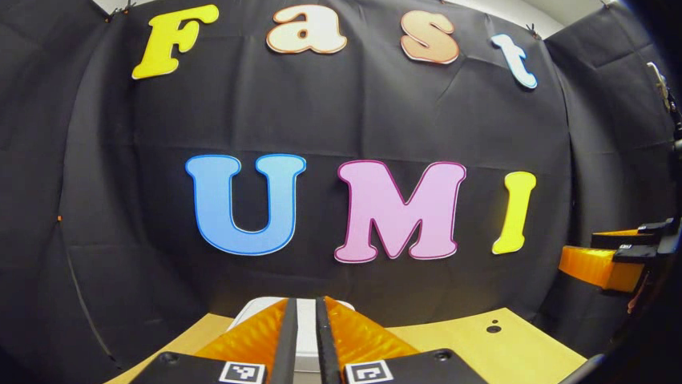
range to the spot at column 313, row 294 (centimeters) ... 70.4
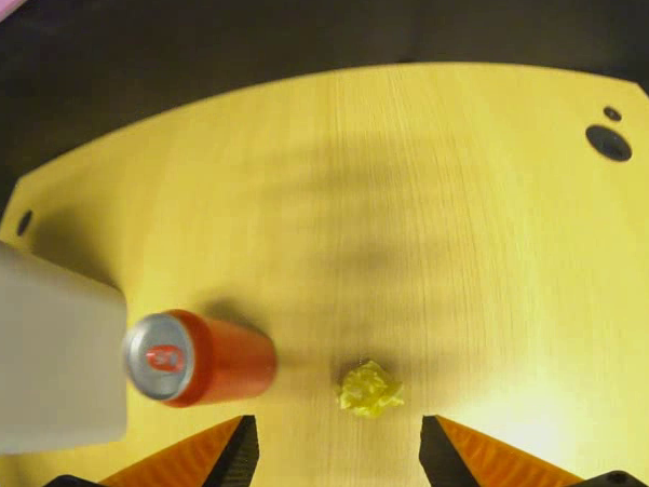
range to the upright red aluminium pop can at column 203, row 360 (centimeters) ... 16.7
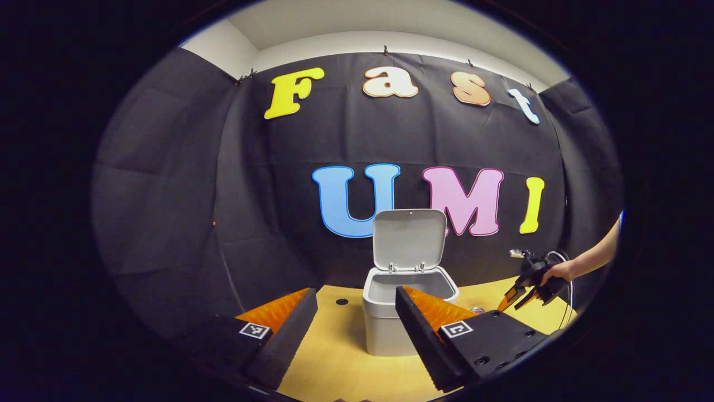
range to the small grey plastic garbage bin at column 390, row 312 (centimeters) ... 28.7
